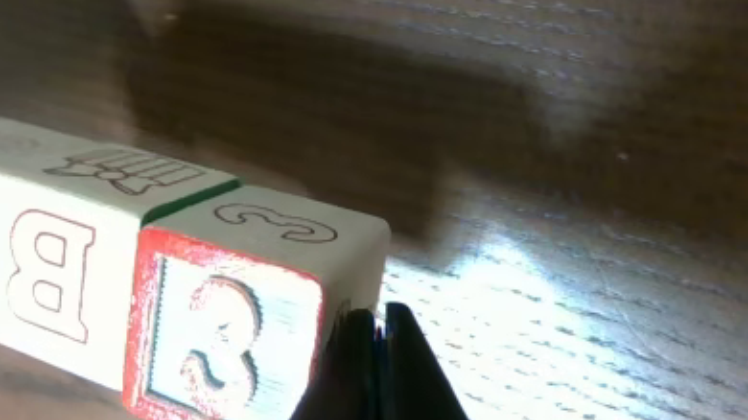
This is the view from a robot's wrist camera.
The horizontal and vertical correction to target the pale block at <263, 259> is 0.5 inches left and 0.8 inches up.
